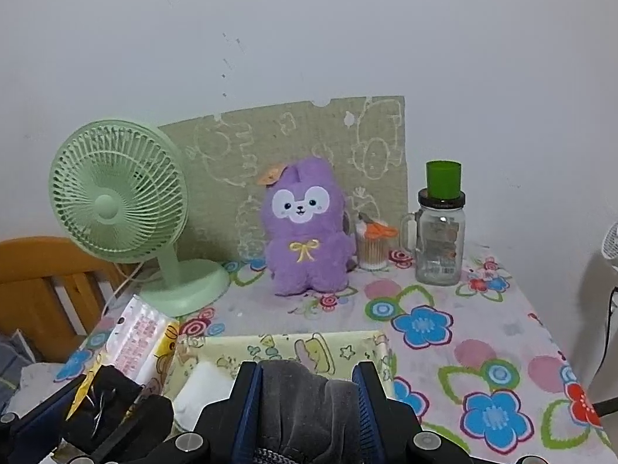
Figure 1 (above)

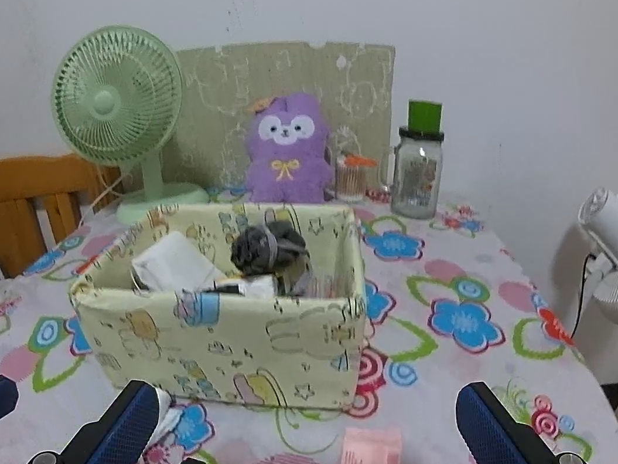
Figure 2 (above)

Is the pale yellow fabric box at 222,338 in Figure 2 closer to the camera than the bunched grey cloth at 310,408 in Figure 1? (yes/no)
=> no
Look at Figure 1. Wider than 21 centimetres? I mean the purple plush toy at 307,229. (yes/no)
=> no
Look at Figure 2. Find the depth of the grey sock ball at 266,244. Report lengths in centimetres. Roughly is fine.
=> 28 centimetres
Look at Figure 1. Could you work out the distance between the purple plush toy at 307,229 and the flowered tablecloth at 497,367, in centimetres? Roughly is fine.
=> 33 centimetres
